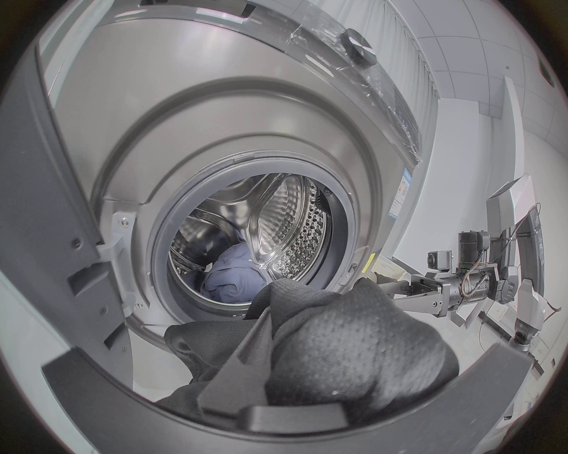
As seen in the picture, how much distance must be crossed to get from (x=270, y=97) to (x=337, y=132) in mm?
94

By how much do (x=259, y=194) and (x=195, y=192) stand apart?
33.0 centimetres

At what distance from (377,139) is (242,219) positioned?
15.22 inches

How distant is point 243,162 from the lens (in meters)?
0.13

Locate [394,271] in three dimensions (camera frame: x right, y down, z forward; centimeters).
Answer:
(67.4, 27.1, 79.0)

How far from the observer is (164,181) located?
0.11m

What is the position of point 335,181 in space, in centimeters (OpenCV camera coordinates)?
(6.7, -5.9, 19.0)

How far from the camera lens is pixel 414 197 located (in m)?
1.60

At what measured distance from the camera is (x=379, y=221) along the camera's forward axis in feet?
0.93

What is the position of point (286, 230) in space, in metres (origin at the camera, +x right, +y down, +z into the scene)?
(0.009, 0.013, 0.571)

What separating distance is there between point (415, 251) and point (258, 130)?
2.44m

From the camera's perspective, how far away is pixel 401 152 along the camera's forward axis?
23.1 cm

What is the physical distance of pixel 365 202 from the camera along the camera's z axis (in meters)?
0.25

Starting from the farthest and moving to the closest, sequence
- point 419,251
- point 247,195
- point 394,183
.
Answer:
point 419,251 → point 247,195 → point 394,183

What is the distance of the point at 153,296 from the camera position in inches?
5.42

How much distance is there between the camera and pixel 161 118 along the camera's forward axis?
0.284ft

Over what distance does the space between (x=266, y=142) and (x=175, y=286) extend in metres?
0.23

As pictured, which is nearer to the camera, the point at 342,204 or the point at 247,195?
the point at 342,204

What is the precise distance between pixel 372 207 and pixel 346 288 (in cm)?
20.9

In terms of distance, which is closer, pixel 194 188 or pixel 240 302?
pixel 194 188

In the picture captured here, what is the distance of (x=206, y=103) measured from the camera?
99 mm

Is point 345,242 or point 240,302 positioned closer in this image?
point 345,242

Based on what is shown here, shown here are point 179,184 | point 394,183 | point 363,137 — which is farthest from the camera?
point 394,183
